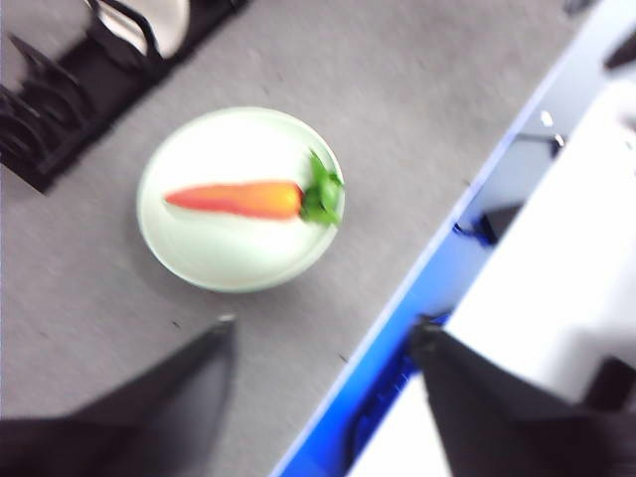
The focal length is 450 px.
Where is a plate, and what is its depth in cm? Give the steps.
Location: (222, 252)
Edge pixels: (228, 291), (248, 107)
Size in the image = sqrt((248 - 228)^2 + (291 - 107)^2) = 185 px
Physical size: about 19.8 cm
Depth = focal length * physical size / size in the image = 450 * 19.8 / 185 = 48.2 cm
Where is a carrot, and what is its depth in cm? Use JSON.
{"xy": [261, 199], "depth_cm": 43.8}
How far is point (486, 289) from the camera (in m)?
0.419
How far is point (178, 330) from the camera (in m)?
0.423
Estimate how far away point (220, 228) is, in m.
0.458
